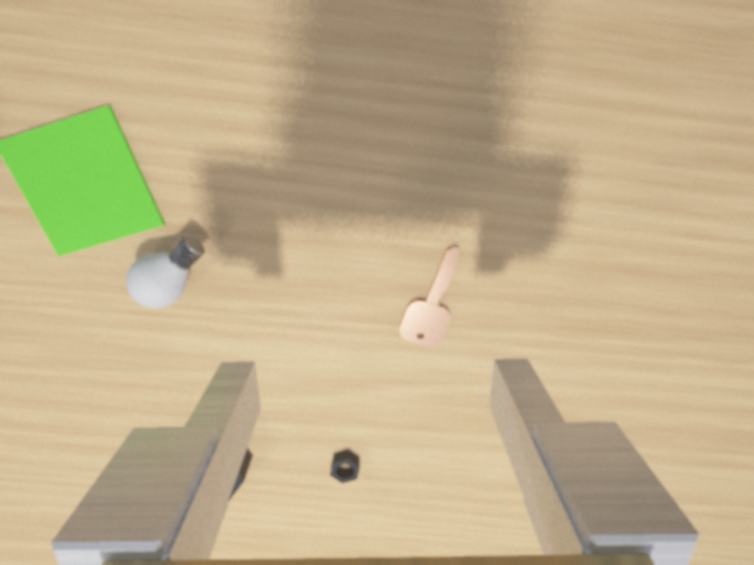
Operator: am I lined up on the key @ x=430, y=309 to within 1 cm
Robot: nope
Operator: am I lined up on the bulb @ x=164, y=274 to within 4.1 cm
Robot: nope
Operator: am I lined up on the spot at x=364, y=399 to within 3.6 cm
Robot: nope
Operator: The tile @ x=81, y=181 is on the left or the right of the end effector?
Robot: left
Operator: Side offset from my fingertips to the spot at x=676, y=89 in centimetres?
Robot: right by 13 cm
